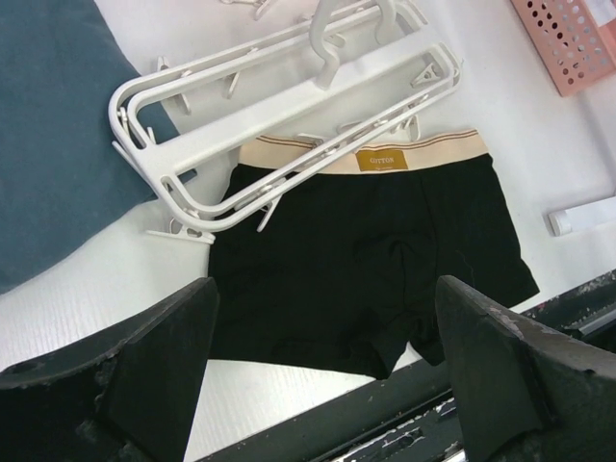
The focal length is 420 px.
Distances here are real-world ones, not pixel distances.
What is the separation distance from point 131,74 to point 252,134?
10.5 centimetres

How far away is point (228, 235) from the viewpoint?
0.36 meters

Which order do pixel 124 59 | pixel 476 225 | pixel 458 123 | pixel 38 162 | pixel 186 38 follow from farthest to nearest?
pixel 458 123, pixel 476 225, pixel 186 38, pixel 124 59, pixel 38 162

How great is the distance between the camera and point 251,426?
1.099 feet

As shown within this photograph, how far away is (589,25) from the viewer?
492 millimetres

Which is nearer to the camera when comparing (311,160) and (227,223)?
(227,223)

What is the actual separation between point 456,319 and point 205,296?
0.255 feet

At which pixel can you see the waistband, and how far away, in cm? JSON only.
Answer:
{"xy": [437, 146], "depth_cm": 45.6}

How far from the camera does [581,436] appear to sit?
6.0 cm

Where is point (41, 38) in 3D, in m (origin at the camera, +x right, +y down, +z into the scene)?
(-0.193, -0.140, 0.310)

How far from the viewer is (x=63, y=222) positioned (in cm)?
30.2

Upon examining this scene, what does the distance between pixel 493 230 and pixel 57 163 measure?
0.42m

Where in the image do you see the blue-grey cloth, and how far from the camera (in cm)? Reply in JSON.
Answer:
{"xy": [4, 144], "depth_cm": 29.3}

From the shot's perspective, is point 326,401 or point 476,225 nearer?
point 326,401

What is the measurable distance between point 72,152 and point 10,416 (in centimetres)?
29.8

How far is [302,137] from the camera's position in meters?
0.40

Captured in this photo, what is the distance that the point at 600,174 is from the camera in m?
0.56

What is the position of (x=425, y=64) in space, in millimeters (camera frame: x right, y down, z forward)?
(140, -197, 486)

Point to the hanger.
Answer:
[301,101]

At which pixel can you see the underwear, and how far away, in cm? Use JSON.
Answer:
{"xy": [369, 250], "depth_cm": 39.4}

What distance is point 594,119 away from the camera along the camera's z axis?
1.888 ft

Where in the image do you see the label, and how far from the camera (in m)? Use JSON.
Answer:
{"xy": [383, 160], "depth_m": 0.428}
